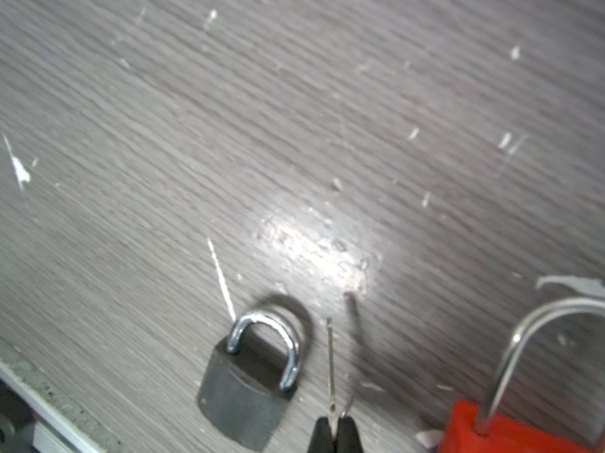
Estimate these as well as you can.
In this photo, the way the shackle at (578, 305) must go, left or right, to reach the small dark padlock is left.
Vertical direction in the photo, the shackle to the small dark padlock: down.
